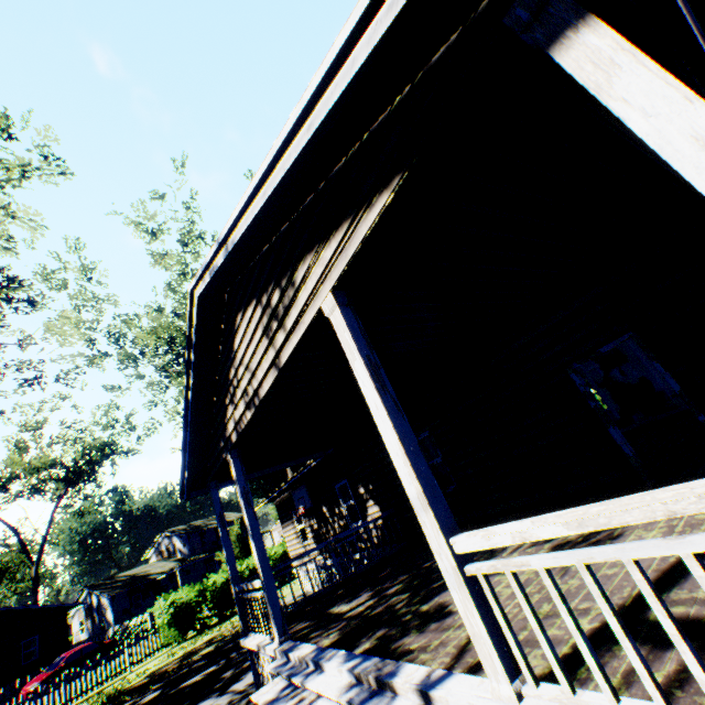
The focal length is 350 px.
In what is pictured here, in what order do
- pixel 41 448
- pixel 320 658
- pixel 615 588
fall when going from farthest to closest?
pixel 41 448 → pixel 320 658 → pixel 615 588

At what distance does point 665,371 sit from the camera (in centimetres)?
538

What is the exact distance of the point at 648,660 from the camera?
90.0 inches

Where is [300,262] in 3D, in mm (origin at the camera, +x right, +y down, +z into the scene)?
(-596, -1023, 4016)

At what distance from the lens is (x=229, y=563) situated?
8.27 m

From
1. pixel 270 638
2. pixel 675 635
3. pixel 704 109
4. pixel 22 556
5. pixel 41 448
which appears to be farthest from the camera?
pixel 22 556

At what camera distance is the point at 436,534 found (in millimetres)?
2740

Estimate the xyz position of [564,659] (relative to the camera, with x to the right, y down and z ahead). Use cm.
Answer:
(159, 230, 264)

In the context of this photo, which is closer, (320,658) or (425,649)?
(425,649)

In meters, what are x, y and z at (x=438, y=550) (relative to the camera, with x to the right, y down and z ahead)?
(0.67, 1.54, 2.74)

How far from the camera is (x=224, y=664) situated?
35.3 feet

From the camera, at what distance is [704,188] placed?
1382 millimetres

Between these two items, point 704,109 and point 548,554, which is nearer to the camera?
point 704,109

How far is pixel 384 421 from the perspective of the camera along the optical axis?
10.2ft

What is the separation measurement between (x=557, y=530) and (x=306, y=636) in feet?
19.4

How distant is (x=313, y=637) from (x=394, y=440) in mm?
4965

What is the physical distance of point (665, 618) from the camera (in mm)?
1682

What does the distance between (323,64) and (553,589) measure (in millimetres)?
3564

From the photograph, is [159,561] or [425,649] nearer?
[425,649]

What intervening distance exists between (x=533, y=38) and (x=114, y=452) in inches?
2437

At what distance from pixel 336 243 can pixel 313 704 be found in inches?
206

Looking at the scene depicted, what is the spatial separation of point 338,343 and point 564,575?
12.4 ft

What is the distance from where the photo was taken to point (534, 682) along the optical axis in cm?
229
